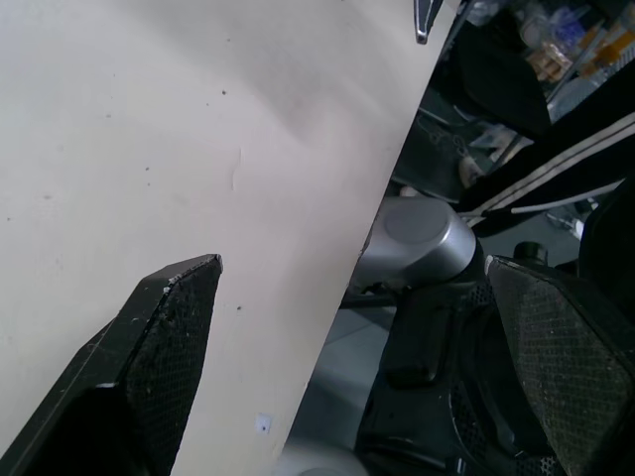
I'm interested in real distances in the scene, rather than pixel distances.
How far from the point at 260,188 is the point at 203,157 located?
0.022 meters

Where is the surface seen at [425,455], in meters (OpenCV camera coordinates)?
(0.074, 0.150, 0.268)

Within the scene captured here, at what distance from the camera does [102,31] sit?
0.135 meters

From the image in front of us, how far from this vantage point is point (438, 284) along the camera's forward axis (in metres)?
0.370

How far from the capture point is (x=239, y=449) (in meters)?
0.105

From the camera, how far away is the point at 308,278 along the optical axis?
0.450 feet

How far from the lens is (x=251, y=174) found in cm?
14.2

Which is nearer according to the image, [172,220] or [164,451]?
[164,451]

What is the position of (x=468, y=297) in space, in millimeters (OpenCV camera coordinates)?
(127, 49, 328)

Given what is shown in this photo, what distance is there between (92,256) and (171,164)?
39 mm

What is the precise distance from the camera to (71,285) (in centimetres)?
10.0

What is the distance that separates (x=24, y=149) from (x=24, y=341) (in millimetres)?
54

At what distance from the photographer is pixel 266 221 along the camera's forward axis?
13.8 cm

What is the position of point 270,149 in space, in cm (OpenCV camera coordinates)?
(-1.8, -3.5, 15.1)

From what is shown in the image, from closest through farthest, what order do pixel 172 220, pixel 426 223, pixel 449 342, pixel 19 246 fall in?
pixel 19 246 < pixel 172 220 < pixel 449 342 < pixel 426 223

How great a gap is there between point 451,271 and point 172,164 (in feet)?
0.976

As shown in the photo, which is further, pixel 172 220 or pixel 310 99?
pixel 310 99

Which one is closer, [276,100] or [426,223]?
[276,100]

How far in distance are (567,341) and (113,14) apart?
0.170 metres

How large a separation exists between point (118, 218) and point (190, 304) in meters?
0.049

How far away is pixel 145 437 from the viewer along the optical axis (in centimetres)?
6.2

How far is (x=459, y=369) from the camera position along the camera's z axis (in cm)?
28.5

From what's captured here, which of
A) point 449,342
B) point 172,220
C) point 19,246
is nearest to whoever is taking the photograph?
point 19,246
